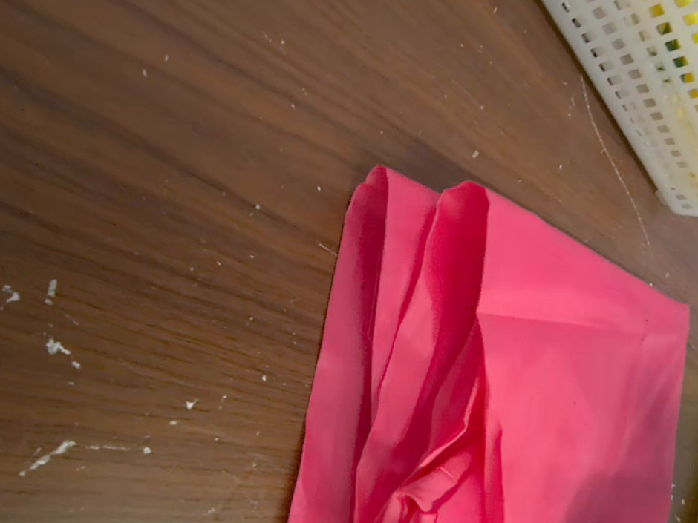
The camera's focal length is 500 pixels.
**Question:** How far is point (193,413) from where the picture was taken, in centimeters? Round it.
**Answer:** 18 cm.

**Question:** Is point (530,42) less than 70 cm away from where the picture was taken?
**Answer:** Yep.

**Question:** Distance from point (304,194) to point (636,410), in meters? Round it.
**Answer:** 0.23 m.

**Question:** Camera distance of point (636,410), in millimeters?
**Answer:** 282 mm.

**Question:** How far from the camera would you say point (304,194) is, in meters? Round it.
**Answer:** 0.22 m.

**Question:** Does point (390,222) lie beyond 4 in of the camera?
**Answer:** Yep.

